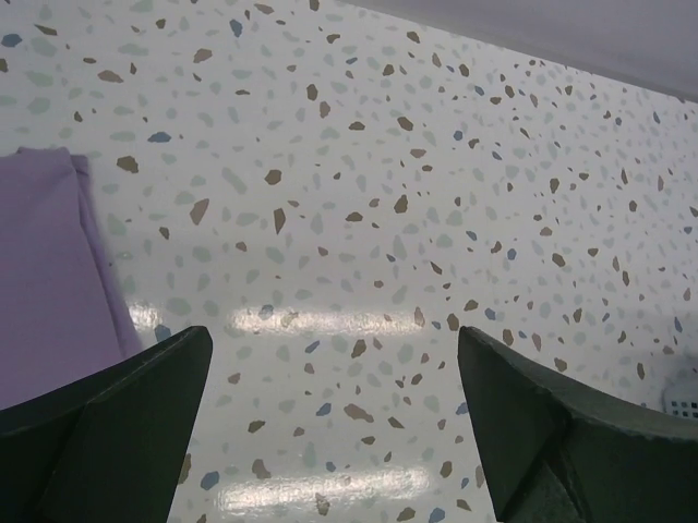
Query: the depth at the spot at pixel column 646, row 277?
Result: 22.5 inches.
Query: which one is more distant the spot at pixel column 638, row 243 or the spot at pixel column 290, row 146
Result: The spot at pixel column 638, row 243.
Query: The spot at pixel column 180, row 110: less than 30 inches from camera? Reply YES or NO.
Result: YES.
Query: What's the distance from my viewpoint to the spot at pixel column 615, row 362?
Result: 20.4 inches.
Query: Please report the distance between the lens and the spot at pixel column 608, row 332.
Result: 20.6 inches.
